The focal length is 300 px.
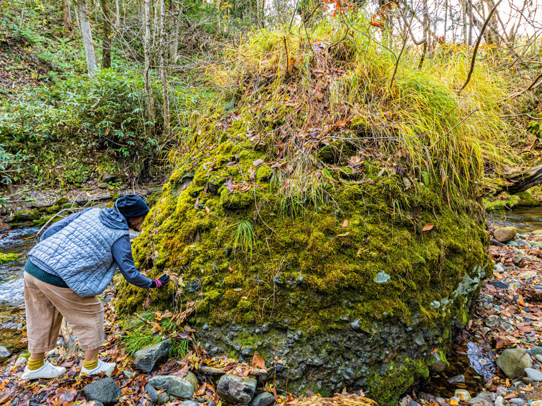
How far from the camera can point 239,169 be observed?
3.62 metres

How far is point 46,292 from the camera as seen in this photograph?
258 centimetres

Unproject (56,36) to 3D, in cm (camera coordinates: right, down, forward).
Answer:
(-1069, -830, 1494)

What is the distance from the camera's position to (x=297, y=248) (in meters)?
3.04

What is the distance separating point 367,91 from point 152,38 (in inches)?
232

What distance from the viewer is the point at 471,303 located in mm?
3468

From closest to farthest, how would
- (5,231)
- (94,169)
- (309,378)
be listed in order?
1. (309,378)
2. (5,231)
3. (94,169)

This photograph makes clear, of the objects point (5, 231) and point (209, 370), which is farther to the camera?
point (5, 231)

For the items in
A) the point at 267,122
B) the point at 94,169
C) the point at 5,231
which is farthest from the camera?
the point at 94,169

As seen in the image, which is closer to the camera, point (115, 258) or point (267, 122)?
point (115, 258)

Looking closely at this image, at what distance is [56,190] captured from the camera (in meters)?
8.09

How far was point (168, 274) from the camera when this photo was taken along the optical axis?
10.7 feet

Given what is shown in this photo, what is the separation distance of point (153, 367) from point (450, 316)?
2.99m

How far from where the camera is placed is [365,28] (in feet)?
13.4

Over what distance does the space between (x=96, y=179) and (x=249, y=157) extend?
22.1 feet

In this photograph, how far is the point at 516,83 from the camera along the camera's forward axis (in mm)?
6166

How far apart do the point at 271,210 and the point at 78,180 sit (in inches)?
294

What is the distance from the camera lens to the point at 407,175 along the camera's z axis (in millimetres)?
3277

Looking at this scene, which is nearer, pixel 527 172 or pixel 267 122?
pixel 267 122

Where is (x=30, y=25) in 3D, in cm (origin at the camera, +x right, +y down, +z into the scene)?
(-1118, -825, 1393)

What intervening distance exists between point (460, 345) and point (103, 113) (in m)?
9.67

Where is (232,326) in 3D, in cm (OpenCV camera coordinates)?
(-37, 120, 290)

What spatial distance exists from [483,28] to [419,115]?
1.09 m
